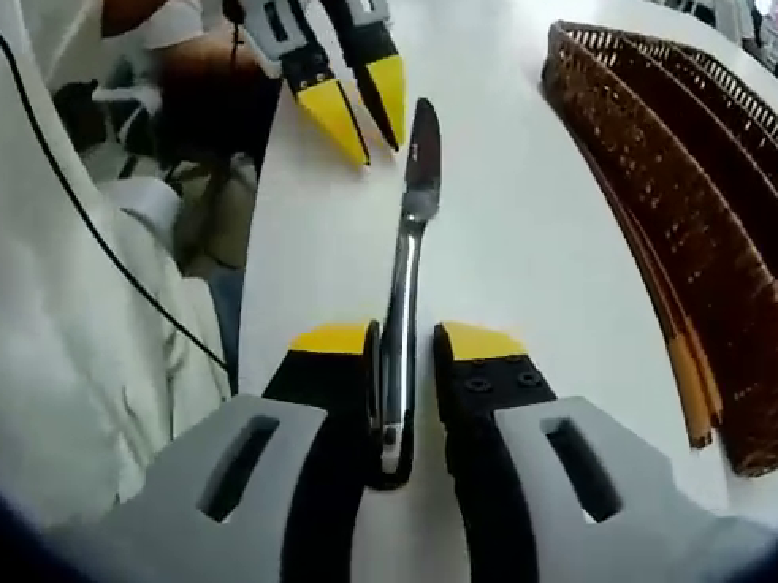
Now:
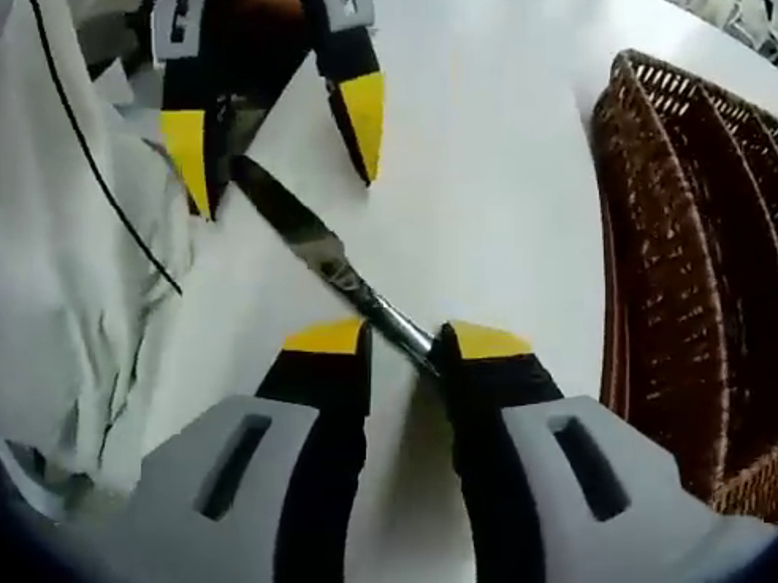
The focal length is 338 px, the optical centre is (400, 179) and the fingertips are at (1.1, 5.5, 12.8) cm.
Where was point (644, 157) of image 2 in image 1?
[597, 94]
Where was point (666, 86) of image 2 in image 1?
[594, 44]
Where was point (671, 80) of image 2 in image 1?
[596, 38]
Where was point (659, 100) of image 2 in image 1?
[593, 55]
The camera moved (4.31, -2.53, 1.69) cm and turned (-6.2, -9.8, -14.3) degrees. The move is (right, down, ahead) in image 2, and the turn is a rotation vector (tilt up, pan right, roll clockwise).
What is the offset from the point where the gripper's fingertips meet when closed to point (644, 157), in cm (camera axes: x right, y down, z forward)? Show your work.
In image 1: (597, 94)
Lens distortion: noticeable, but triangulation still works here
Corrected for the turn = (597, 94) rotated by (6.2, 9.8, 14.3) degrees = (714, 108)
Shift in x = 714 - 644 = 70 px
Pixels from centre = 714 - 400 = 314 px
Depth = (focal length × move right - pixels from centre × move ahead) / shift = (338 × 4.31 - 314 × 1.69) / 70 = (1456.78 - 530.66) / 70 = 926.12 / 70 = 13.2 cm
Right of the camera ≈ 11.7 cm
Down from the camera ≈ -1.0 cm
Offset = (right, down, depth) - fingertips = (11.7, -1.0, 13.2) - (1.1, 5.5, 12.8) = (10.6, -6.5, 0.4) cm
Between the fingers? no
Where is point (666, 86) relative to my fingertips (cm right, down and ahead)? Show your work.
In image 1: (594, 44)
Lens distortion: too large to triangulate
Depth by eye ≈ 18.5 cm
Right of the camera ≈ 19.6 cm
Down from the camera ≈ -6.9 cm
Offset = (right, down, depth) - fingertips = (19.6, -6.9, 18.5) - (1.1, 5.5, 12.8) = (18.5, -12.4, 5.7) cm
Between the fingers? no
